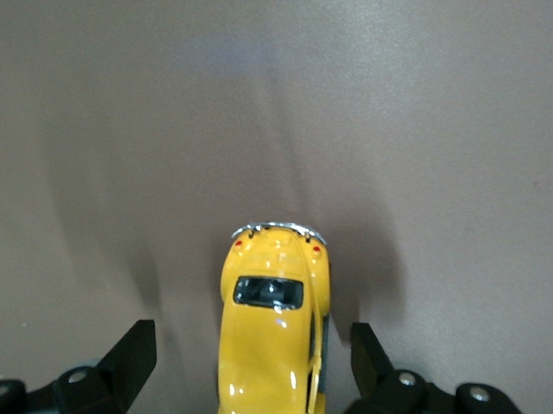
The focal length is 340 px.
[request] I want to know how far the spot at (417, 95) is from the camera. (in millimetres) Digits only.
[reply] 134
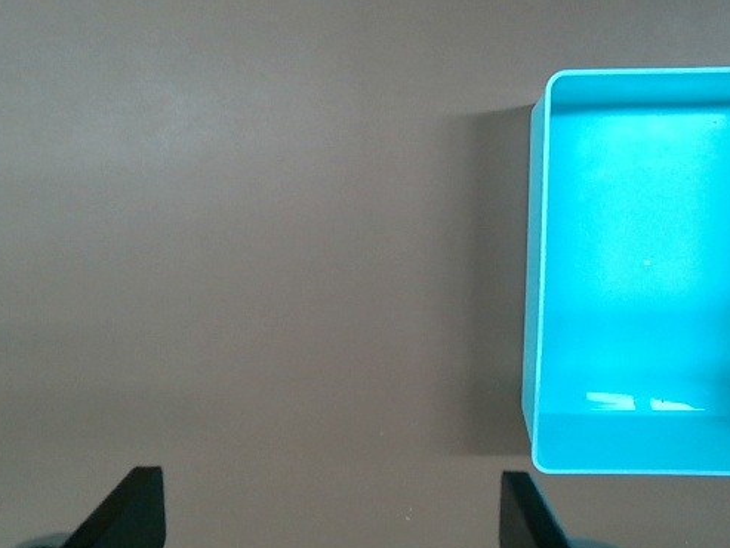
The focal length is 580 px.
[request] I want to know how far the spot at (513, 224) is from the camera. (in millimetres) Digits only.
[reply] 536
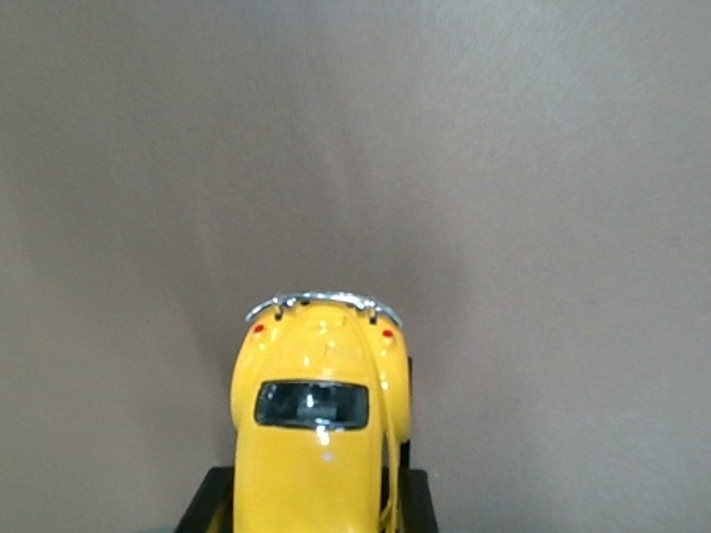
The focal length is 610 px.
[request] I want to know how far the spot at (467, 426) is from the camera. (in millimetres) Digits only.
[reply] 193
